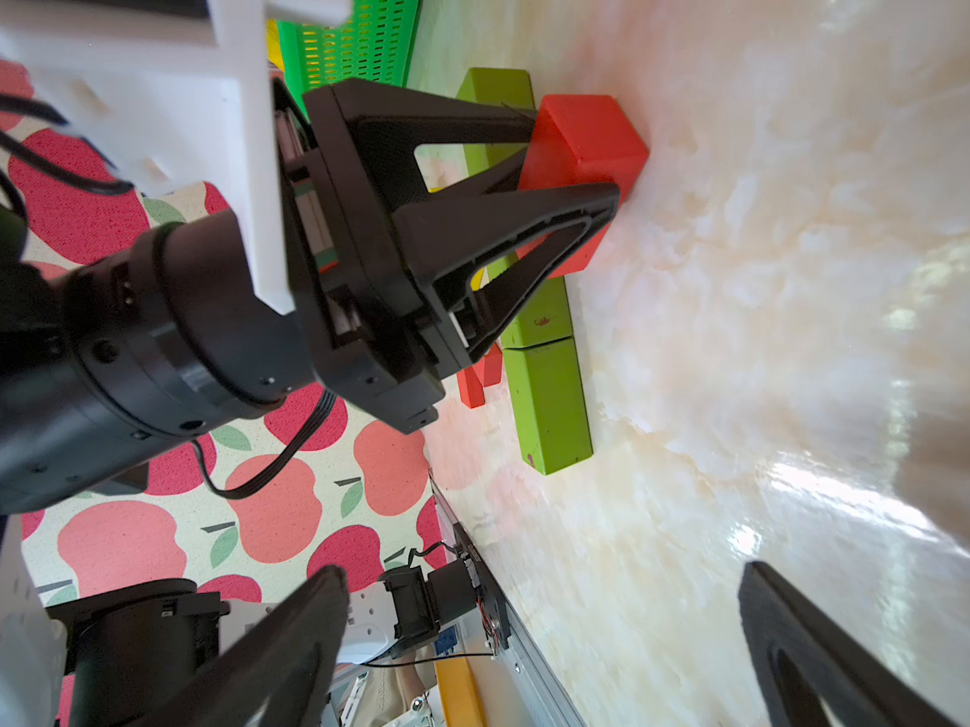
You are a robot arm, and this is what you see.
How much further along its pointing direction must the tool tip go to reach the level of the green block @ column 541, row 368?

About 11.6cm, forward only.

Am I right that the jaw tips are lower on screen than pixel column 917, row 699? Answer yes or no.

No.

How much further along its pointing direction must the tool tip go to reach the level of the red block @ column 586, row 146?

About 8.3cm, forward only.

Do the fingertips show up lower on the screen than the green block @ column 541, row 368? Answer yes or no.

Yes.

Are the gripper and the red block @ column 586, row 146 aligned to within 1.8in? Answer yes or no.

no

